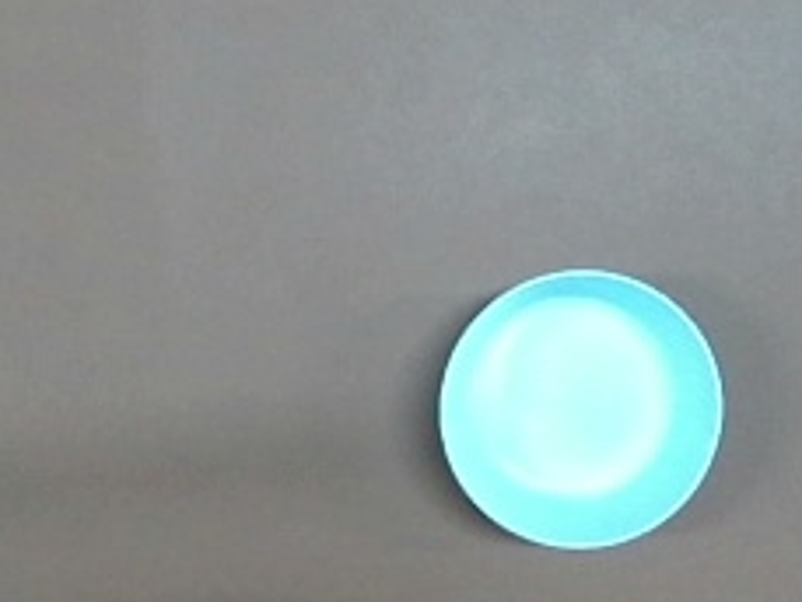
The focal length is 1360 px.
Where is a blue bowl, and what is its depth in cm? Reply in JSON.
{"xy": [583, 400], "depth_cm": 61.5}
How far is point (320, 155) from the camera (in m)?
0.60
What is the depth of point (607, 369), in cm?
61.1
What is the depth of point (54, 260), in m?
0.61
